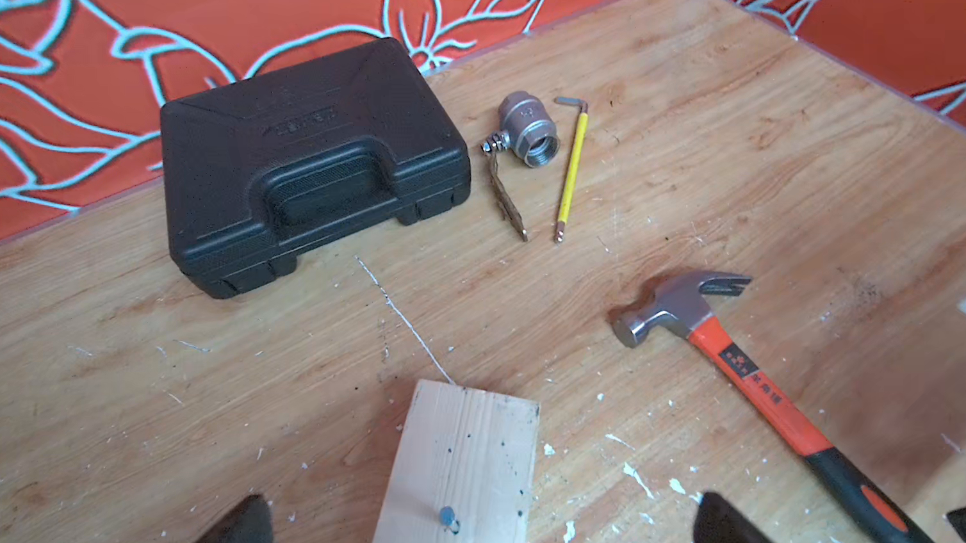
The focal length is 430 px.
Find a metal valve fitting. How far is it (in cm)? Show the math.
Pixel: (526, 134)
Edge pixels: (499, 119), (558, 145)
Apparent size = sqrt((558 - 499)^2 + (145 - 119)^2) = 64 px
Actual size ≈ 6.0 cm
Distance = focal length * actual size / apparent size = 430 * 6.0 / 64 = 40.3 cm
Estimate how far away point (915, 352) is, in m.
0.305
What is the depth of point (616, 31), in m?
0.533
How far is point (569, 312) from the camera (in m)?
0.335
